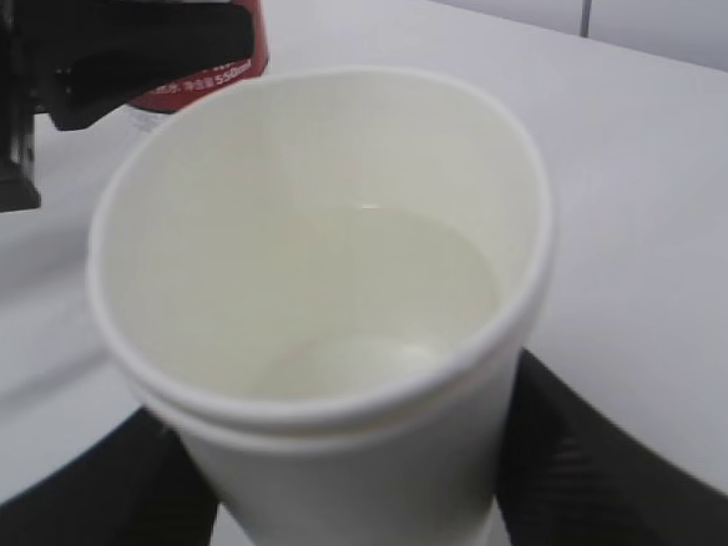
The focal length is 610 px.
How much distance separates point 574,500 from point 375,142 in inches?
2.78

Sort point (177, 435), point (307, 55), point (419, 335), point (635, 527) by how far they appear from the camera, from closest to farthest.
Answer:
point (635, 527)
point (177, 435)
point (419, 335)
point (307, 55)

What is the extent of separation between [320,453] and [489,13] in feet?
1.699

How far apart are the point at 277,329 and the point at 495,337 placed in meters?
0.077

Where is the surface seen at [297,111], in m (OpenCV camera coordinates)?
(-0.013, -0.031, 0.115)

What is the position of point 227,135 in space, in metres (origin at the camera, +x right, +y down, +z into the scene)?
(-0.025, -0.025, 0.112)

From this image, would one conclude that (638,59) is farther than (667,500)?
Yes

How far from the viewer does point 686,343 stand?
0.677 feet

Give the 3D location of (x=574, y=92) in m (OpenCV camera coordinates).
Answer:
(0.130, -0.112, 0.377)

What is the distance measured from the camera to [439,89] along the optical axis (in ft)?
0.342

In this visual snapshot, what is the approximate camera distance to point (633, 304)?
0.738ft

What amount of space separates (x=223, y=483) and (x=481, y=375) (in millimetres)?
44

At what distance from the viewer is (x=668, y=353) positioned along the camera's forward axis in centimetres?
20.3

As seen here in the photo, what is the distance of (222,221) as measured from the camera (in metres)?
0.117

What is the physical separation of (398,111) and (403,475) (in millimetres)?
63

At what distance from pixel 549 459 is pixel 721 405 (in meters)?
0.127

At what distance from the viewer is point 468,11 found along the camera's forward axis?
53.1 centimetres

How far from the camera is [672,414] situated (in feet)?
0.601

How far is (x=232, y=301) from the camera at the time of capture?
0.409ft

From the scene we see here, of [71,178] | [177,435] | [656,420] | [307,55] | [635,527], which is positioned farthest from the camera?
[307,55]

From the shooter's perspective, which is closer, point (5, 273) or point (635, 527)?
point (635, 527)

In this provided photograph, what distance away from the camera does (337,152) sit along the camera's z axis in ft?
0.396

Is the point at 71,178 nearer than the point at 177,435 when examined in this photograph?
No
